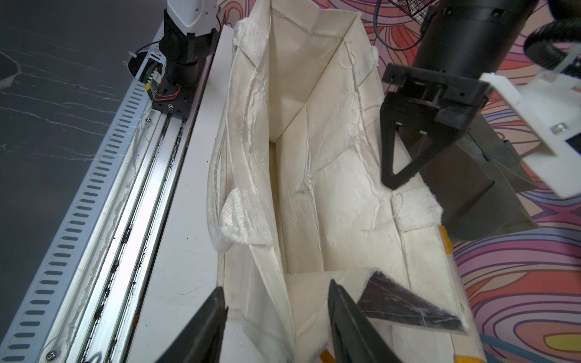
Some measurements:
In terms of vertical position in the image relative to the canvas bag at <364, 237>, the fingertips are further down.
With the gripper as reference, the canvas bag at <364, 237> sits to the right.
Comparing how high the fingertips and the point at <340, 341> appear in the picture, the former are higher.
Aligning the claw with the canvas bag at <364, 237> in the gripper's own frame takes 3.6 in to the right and 2.5 in down.
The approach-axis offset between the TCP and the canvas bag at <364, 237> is 4.5 in.
